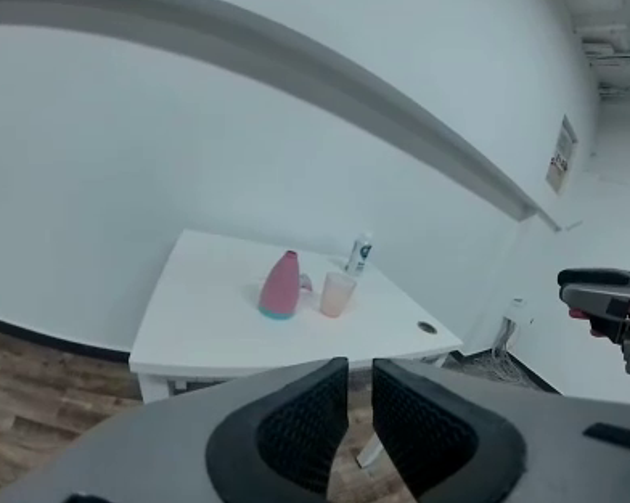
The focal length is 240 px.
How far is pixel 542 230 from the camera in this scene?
1507 mm

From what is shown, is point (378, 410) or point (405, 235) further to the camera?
point (405, 235)

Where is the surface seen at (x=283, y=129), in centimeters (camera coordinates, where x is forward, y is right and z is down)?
(85.8, -12.8, -45.2)

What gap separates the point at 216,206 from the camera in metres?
0.90

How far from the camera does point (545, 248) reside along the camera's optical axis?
1.64 meters

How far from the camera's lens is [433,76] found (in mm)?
758

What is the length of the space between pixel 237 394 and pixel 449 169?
1.36 metres

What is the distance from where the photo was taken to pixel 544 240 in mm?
1572

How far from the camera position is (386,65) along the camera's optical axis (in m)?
0.70

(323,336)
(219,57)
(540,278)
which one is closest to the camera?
(323,336)

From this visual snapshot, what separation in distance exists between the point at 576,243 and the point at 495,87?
69.69 inches

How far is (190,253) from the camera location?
70.8 cm

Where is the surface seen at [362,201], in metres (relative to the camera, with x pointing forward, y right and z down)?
(1.056, 0.208, -0.224)

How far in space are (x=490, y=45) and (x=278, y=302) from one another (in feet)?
4.71

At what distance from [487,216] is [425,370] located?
1681mm

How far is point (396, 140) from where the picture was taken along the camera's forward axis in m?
0.99

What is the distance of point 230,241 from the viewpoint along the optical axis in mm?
881

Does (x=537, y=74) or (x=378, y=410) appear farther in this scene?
(x=537, y=74)

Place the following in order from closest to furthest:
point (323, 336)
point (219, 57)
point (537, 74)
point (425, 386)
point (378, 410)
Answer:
point (425, 386)
point (378, 410)
point (323, 336)
point (219, 57)
point (537, 74)

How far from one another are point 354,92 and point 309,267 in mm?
719

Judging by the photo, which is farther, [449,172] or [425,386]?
[449,172]

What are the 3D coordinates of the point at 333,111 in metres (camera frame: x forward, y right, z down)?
(0.874, 0.057, -0.550)

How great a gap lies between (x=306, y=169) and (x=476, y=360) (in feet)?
7.35
